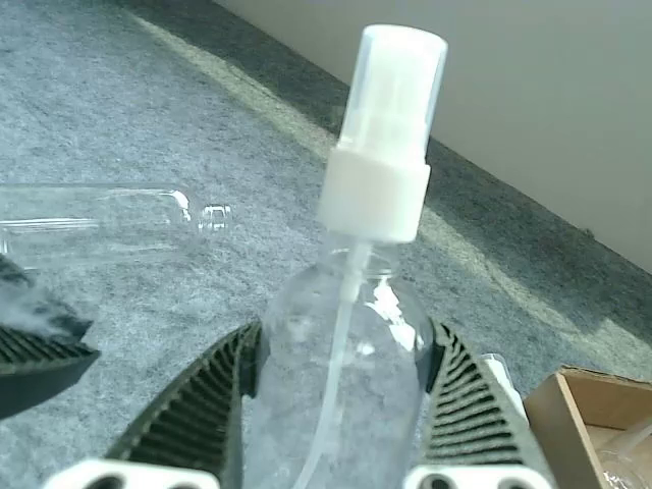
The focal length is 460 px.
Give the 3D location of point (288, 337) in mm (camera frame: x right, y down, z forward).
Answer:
(-12, 23, 112)

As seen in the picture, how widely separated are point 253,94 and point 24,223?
23.4cm

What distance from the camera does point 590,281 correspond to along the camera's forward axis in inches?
14.46

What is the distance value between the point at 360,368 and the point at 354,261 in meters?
0.025

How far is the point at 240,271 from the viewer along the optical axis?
26.4 cm

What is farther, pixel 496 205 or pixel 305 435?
pixel 496 205

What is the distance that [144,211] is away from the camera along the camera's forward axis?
0.275 meters

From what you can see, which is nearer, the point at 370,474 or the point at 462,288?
the point at 370,474

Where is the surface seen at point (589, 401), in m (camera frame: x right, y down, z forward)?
(0.133, 0.083, 0.244)

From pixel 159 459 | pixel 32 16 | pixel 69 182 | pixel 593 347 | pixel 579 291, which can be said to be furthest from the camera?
pixel 32 16

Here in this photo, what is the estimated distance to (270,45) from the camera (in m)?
0.508

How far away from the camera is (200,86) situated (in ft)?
1.314

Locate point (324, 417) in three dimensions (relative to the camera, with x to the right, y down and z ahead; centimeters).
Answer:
(-0.3, 4.2, 11.1)

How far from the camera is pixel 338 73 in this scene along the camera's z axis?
0.499 metres

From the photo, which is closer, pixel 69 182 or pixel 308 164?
pixel 69 182

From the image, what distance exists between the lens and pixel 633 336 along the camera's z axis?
33.5 cm

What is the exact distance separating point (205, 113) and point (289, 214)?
0.416 feet

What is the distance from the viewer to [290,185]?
338 mm

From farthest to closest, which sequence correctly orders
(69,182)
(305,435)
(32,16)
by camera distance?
(32,16) → (69,182) → (305,435)

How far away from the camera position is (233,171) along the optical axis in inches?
12.95

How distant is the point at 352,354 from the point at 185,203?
213 millimetres

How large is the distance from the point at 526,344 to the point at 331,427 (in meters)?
0.220

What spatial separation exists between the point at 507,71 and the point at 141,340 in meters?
0.366
